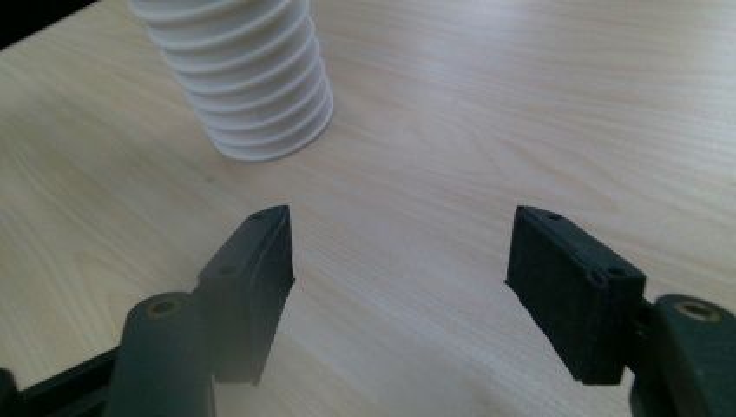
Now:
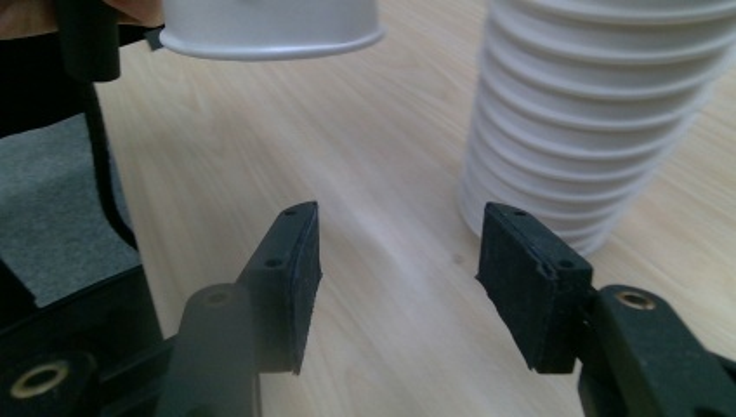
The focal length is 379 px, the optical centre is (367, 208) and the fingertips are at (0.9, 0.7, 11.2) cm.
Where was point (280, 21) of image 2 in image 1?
out of view
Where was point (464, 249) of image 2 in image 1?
[217, 170]
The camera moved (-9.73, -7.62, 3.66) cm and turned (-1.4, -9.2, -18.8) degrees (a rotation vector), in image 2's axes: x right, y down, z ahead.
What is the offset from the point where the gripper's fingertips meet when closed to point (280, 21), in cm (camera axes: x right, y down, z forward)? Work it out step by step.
In image 1: out of view, so can't triangulate
Depth by eye: about 11.8 cm
Right of the camera = (x - centre x) * depth / focal length = (280 - 367) * 11.8 / 379 = -2.7 cm
Down from the camera = (y - centre y) * depth / focal length = (21 - 208) * 11.8 / 379 = -5.8 cm
Offset = (right, down, depth) - fingertips = (-2.7, -5.8, 11.8) - (0.9, 0.7, 11.2) = (-3.6, -6.5, 0.6) cm
Between the fingers? no
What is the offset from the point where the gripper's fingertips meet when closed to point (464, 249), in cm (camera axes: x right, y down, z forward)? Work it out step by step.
In image 1: (217, 170)
Lens distortion: small
Corrected for the turn = (217, 170) rotated by (1.4, 9.2, 18.8) degrees = (303, 128)
Parallax in x = 303 - 464 = -161 px
Pixels from centre = 303 - 367 = -64 px
Depth = (focal length * move right - pixels from centre * move ahead) / parallax = (379 * (-9.73) - (-64) * 3.66) / (-161) = (-3687.67 - (-234.24)) / (-161) = -3453.43 / (-161) = 21.4 cm
Right of the camera = (x - centre x) * depth / focal length = (464 - 367) * 21.4 / 379 = 5.5 cm
Down from the camera = (y - centre y) * depth / focal length = (249 - 208) * 21.4 / 379 = 2.3 cm
Offset = (right, down, depth) - fingertips = (5.5, 2.3, 21.4) - (0.9, 0.7, 11.2) = (4.6, 1.6, 10.2) cm
Between the fingers? no
